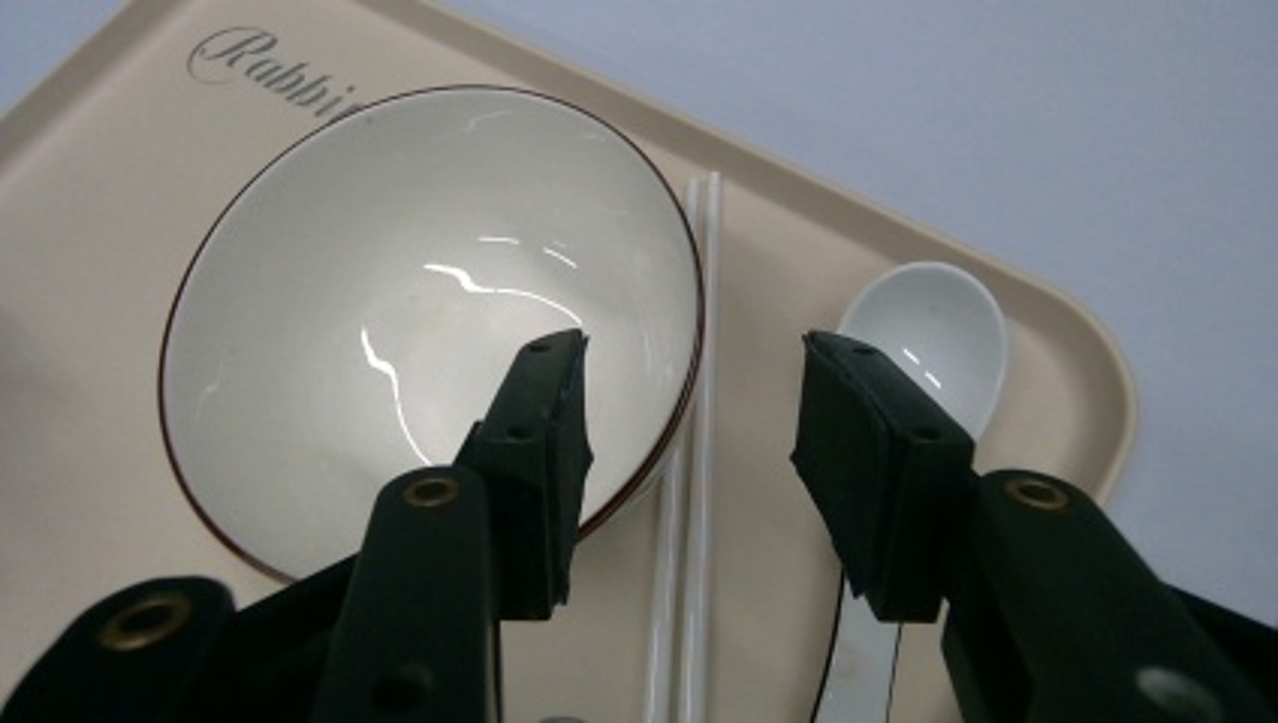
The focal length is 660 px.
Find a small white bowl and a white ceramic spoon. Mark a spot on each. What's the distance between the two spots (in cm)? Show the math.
Small white bowl: at (462, 224), depth: about 17.1 cm
White ceramic spoon: at (923, 311), depth: about 16.8 cm
Offset in the image plane: about 12.2 cm
Depth offset = 17.1 - 16.8 = 0.3 cm
Distance = sqrt(offset in the image plane^2 + depth offset^2) = sqrt(12.2^2 + 0.3^2) = 12.2 cm
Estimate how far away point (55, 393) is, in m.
0.214
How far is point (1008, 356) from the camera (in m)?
0.179
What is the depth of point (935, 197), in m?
0.202
